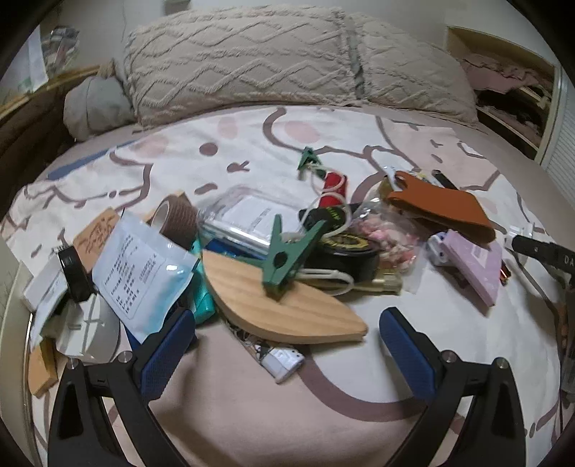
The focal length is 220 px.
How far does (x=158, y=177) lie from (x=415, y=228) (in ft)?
0.919

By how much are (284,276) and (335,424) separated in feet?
0.269

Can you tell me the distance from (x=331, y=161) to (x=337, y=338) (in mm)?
207

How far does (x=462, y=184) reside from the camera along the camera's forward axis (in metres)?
0.252

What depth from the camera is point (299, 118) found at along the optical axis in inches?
10.94

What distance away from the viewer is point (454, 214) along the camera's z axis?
13.6 centimetres

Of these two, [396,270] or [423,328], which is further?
[396,270]

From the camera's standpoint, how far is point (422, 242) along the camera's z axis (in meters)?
0.150

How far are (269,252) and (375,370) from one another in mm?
87

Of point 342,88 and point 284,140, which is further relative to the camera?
point 342,88

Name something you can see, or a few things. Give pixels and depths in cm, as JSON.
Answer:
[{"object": "bed", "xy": [251, 412], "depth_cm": 9.0}, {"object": "brown leather pouch", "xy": [442, 208], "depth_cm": 14.0}, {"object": "leaf-shaped wooden board", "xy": [288, 305], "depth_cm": 10.6}, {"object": "lilac box", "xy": [474, 265], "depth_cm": 11.8}, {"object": "white-and-blue packet", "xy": [140, 272], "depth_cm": 11.9}, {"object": "green clip", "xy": [288, 252], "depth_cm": 11.1}]

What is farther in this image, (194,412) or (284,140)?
(284,140)

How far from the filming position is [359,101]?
0.551 metres

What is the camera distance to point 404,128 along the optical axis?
1.041 ft

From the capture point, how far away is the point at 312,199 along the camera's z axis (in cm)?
20.2

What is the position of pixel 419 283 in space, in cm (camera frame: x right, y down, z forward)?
(9.7, 2.6, 13.6)

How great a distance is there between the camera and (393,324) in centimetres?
9.3

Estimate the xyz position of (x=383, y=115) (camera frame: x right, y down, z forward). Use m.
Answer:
(0.277, -0.372, 0.499)
